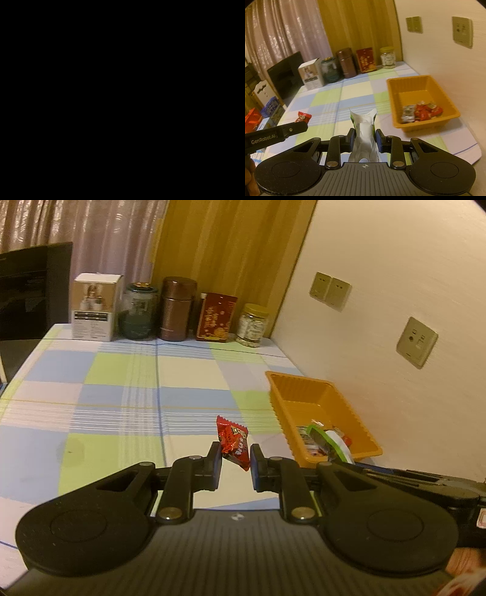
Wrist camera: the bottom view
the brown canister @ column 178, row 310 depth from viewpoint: 639 mm
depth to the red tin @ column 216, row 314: 692 mm
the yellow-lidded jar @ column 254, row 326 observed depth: 756 mm
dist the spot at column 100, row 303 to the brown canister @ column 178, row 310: 238 mm
